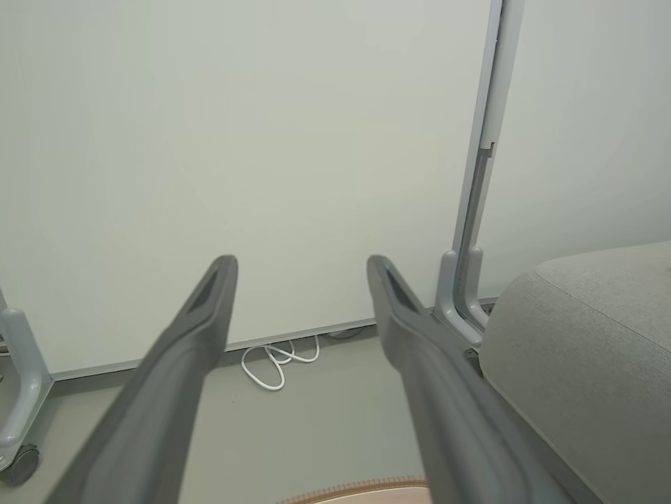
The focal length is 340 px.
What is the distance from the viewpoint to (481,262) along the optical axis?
93.5 centimetres

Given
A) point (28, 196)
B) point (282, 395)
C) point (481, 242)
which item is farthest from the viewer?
point (481, 242)

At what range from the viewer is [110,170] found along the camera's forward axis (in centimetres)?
56.8

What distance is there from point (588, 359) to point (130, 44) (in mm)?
821

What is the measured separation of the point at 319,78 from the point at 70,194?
0.495 metres

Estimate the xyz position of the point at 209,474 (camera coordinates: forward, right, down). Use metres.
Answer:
(0.594, -0.223, 0.396)

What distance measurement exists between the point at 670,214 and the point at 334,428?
4.082 feet

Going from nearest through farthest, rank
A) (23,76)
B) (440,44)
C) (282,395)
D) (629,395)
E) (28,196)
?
(629,395) < (23,76) < (28,196) < (440,44) < (282,395)

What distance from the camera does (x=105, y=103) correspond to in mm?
527

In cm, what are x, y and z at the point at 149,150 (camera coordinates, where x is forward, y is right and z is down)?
(57.6, -32.8, -18.1)

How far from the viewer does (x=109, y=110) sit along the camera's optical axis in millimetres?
533

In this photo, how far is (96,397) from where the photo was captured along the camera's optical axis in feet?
2.396

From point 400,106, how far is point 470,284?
515 mm

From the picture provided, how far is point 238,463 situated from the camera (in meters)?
0.615

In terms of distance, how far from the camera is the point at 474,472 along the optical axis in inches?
2.09

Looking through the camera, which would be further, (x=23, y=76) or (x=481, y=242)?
(x=481, y=242)

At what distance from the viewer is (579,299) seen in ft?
1.687

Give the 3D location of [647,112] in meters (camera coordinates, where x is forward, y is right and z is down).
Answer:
(0.901, 0.821, -0.367)

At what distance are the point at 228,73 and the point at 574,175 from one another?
2.909 ft

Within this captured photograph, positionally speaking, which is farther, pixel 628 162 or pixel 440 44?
pixel 628 162

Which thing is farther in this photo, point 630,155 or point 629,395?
point 630,155

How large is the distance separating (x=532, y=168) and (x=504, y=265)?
27.0 centimetres

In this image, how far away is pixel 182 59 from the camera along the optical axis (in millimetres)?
540
